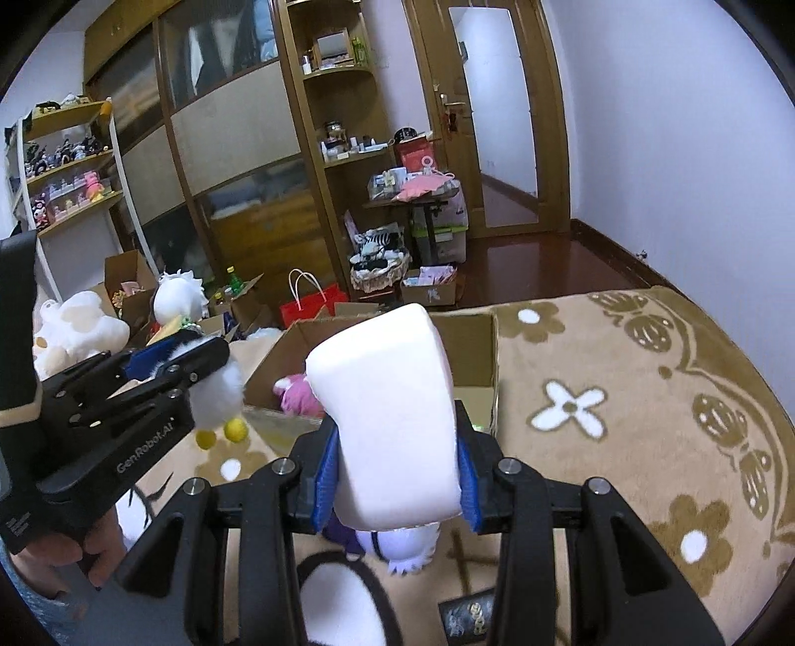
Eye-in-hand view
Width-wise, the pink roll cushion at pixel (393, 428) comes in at 1.5 inches.
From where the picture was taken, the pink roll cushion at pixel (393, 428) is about 3.5 inches away.
